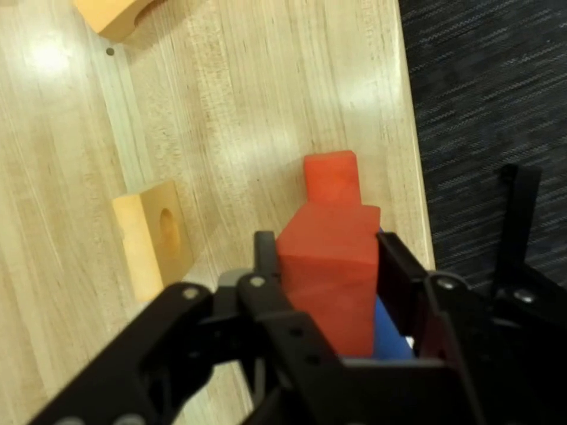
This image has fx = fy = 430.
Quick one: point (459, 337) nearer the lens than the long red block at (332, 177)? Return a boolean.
true
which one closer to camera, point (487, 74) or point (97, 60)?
point (97, 60)
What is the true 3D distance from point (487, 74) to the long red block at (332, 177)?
About 1.148 m.
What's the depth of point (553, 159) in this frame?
The depth is 1.290 m.
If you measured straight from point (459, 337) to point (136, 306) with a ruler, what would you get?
Roughly 0.335 m in a straight line.
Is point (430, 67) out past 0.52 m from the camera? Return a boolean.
true
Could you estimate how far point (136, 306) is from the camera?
It's about 0.380 m away.
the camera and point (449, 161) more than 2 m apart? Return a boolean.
false
